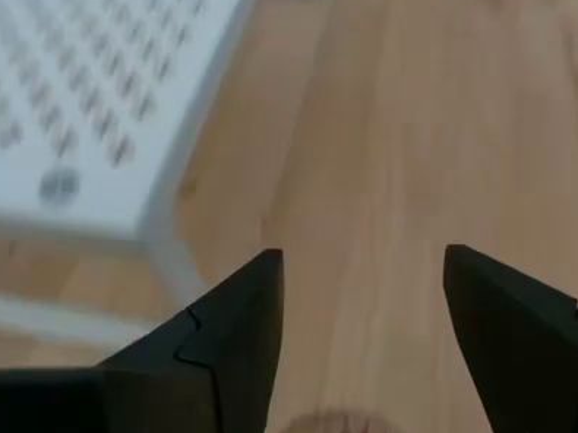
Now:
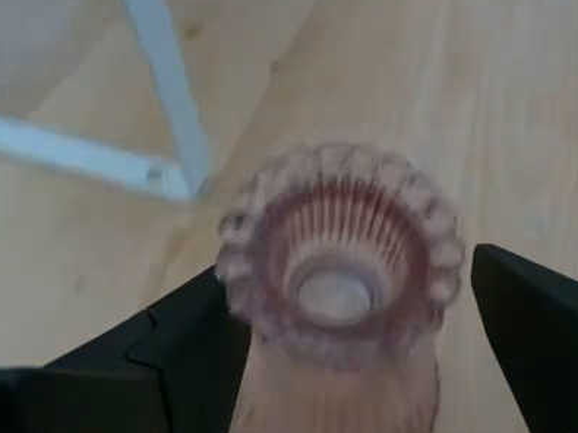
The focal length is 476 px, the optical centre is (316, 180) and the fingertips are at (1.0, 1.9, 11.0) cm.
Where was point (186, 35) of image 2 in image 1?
[184, 192]
